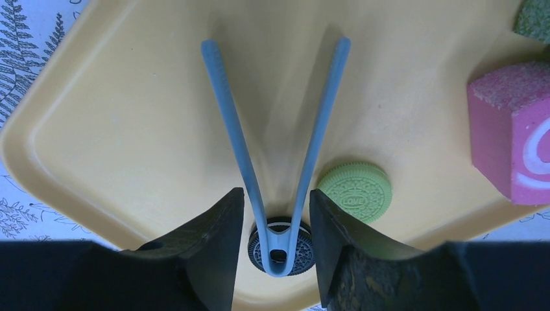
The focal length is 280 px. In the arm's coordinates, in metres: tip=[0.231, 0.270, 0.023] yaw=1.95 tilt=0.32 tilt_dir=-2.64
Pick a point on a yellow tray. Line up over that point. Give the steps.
Yellow tray: at (117, 151)
Where the gripper would land: (277, 175)
Error right in the picture ~ -0.091 m
Error up in the picture ~ 0.016 m
Picture right, in the arm's axes = (cos(yaw), sin(yaw)) = (cos(1.95), sin(1.95)) = (-0.370, 0.929)
Picture up, in the arm's axes = (-sin(yaw), cos(yaw)) = (-0.929, -0.370)
Move = error right * picture right + error up * picture up = -0.091 * (-0.370, 0.929) + 0.016 * (-0.929, -0.370) = (0.019, -0.090) m
New position = tip + move = (0.231, 0.270) + (0.019, -0.090) = (0.250, 0.180) m
Distance to move = sqrt(0.019**2 + (-0.090)**2) = 0.092 m
Already lined up (within 0.02 m)? 0.092 >= 0.02, so no
